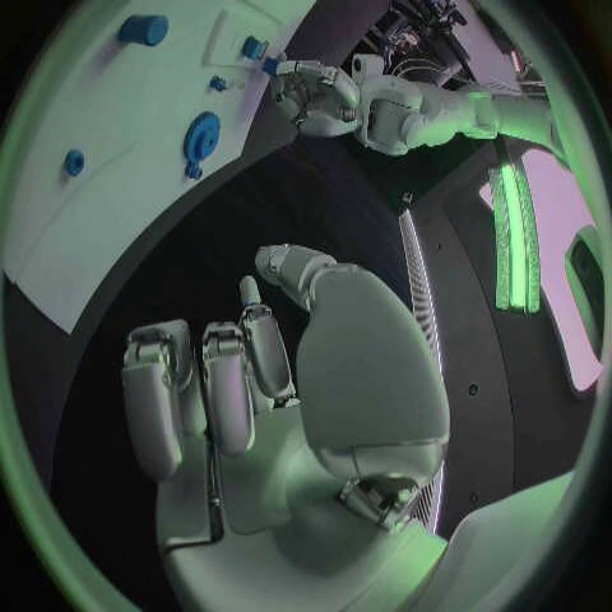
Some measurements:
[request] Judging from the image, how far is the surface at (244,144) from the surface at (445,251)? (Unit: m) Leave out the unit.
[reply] 2.294
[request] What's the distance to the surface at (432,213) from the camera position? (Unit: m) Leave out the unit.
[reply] 1.911
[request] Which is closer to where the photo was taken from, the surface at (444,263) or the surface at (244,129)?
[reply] surface at (244,129)
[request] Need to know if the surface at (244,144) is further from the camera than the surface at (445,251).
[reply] no
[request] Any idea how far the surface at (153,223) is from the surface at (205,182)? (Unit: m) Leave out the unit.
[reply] 0.122
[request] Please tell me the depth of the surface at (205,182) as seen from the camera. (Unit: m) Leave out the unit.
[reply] 0.264
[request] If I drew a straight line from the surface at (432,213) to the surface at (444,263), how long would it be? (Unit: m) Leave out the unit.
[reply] 0.755
